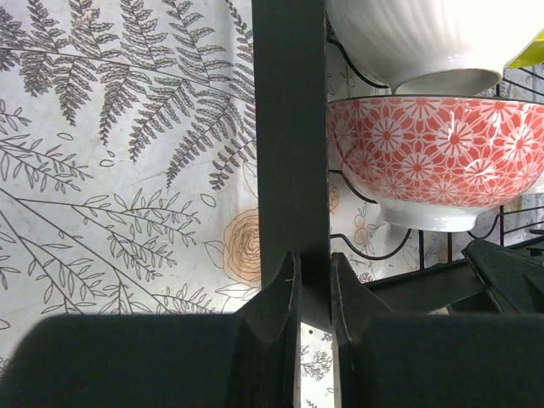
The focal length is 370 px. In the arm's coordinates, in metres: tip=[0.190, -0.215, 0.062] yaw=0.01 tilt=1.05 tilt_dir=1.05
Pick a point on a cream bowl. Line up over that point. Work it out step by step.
Cream bowl: at (435, 46)
Where the gripper would land: (248, 241)
Gap right in the image: about 0.041 m
Gap up in the image: about 0.088 m
Image right, in the arm's axes = (cos(yaw), sin(yaw)) = (cos(0.01), sin(0.01)) = (1.000, 0.010)
Image up, in the arm's axes = (-sin(yaw), cos(yaw)) = (-0.010, 1.000)
Move = gap right * image right + gap up * image up = 0.041 * (1.000, 0.010) + 0.088 * (-0.010, 1.000) = (0.040, 0.088) m
Goal = tip + move = (0.190, -0.215) + (0.040, 0.088) = (0.230, -0.127) m
Distance to move = sqrt(0.040^2 + 0.088^2) = 0.097 m
Lined up before the move (within 0.02 m)? 0.097 >= 0.02, so no
